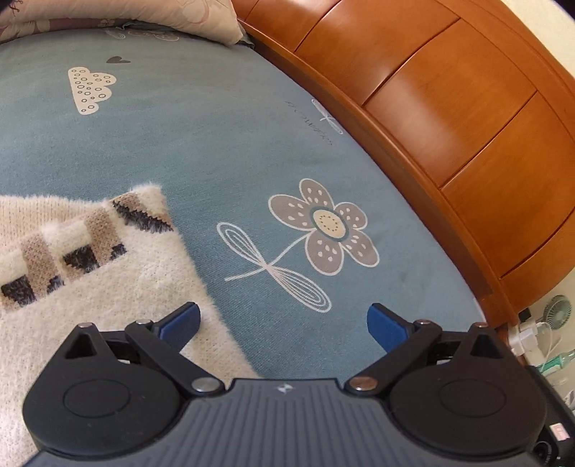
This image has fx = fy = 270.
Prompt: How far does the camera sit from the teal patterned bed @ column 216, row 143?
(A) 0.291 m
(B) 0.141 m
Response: A

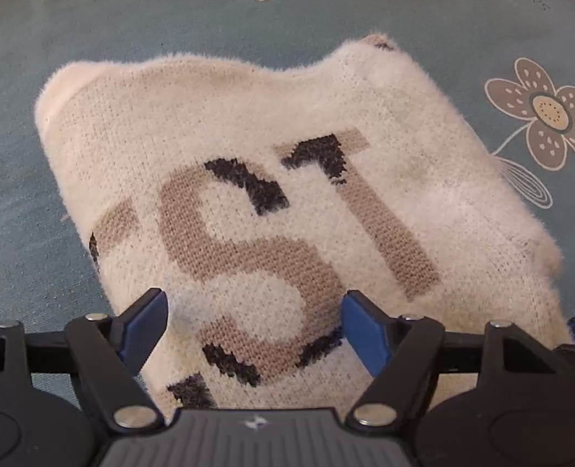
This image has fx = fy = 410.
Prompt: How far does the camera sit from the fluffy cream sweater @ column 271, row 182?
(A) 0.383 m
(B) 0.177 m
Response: B

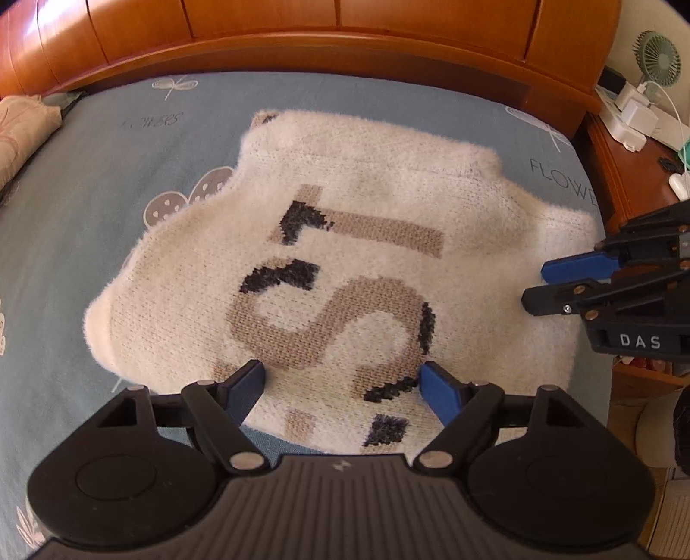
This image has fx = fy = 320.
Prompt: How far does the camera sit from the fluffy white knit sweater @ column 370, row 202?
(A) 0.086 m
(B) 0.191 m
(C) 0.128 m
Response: B

